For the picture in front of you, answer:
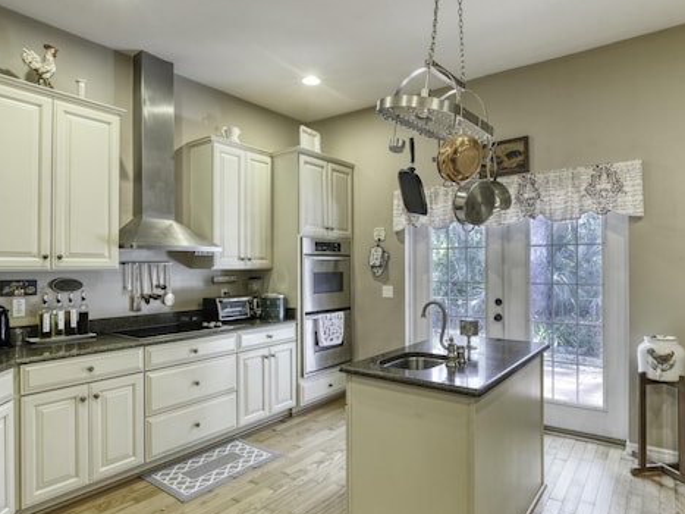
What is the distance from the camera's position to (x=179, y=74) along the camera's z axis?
3745 millimetres

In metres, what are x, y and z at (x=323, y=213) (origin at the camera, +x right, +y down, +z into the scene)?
(-0.18, -0.41, 4.33)

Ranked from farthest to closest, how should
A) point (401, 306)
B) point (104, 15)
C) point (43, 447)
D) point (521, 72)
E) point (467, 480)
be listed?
1. point (401, 306)
2. point (521, 72)
3. point (104, 15)
4. point (43, 447)
5. point (467, 480)

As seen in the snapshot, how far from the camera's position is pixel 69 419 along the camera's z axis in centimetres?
252

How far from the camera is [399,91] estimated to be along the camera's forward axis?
1995 millimetres

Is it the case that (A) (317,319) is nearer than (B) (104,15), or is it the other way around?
(B) (104,15)

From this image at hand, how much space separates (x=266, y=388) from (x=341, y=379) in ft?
3.37

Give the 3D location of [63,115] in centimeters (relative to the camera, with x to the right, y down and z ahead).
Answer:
(-172, -87, 276)

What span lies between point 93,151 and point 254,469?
7.69 feet

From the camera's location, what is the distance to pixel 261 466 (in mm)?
3068

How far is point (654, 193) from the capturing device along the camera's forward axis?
10.3 ft

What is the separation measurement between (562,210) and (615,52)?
3.89 ft

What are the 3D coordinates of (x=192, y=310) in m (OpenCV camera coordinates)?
(-1.29, 0.46, 3.86)

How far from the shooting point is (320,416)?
4061 millimetres

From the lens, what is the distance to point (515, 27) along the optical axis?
3.06 m

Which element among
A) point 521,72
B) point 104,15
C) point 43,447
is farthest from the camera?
point 521,72

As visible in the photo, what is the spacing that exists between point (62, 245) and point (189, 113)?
1.65 meters

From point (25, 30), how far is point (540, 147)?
3.73 meters

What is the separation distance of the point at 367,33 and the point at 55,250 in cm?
248

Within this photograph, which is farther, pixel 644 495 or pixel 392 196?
pixel 392 196

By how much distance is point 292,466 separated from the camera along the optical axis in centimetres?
307

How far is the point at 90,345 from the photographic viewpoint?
2.71 metres

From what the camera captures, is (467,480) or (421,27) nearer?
(467,480)
